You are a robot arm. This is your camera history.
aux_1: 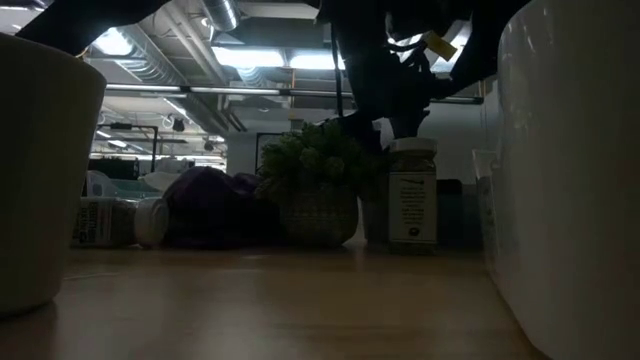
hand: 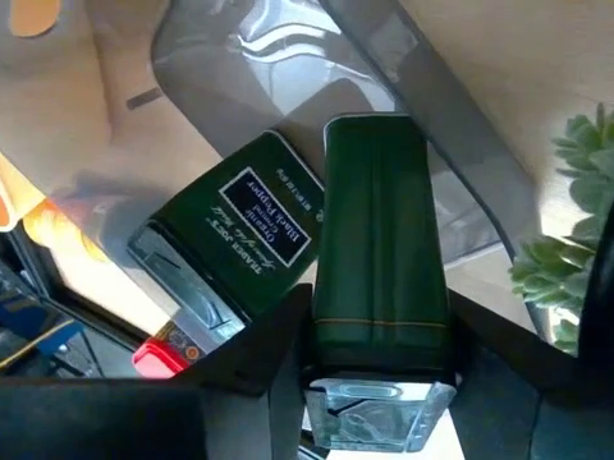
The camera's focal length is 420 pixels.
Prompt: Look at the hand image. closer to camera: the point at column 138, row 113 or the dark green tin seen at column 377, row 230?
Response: The dark green tin seen at column 377, row 230.

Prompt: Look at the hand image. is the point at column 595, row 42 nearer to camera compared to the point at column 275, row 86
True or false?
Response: True.

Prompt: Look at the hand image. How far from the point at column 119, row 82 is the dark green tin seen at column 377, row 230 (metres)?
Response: Approx. 0.194 m.

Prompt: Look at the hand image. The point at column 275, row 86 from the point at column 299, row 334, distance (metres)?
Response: Approx. 0.139 m.

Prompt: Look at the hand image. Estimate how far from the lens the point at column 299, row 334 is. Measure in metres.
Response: Approx. 0.080 m.

